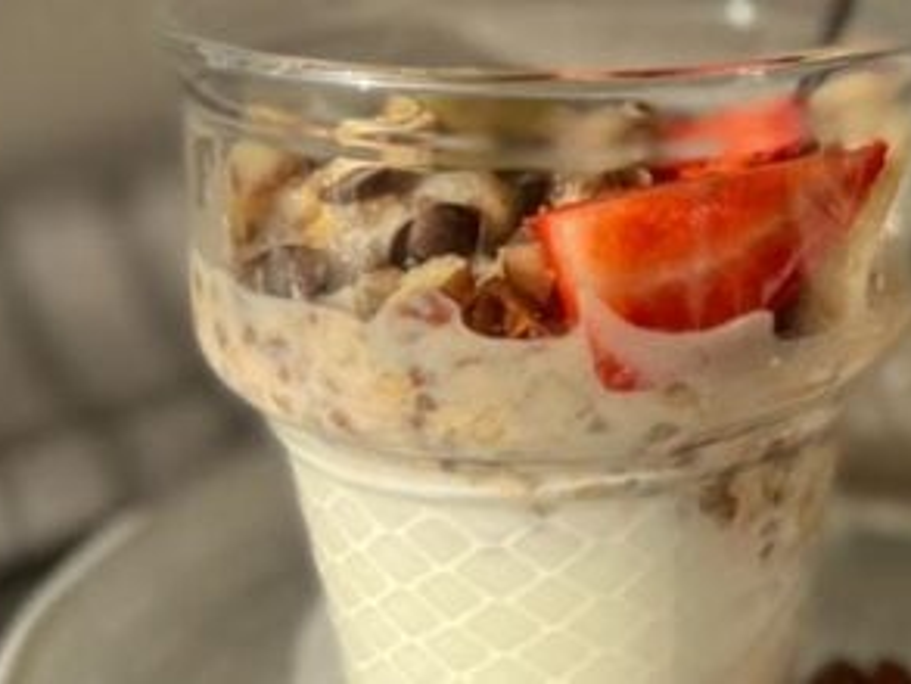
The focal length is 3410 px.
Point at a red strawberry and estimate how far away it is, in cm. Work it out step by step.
Position in the image: (707, 244)
Endpoints: (561, 290), (884, 166)
Size in pixels = √((884 − 561)² + (290 − 166)²) = 346 px
Actual size ≈ 3.8 cm
Depth = focal length × actual size ÷ size in pixels = 3410 × 3.8 ÷ 346 = 37.5 cm
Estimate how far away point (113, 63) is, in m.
0.510
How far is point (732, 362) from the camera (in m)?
0.379
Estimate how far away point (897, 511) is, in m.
0.478
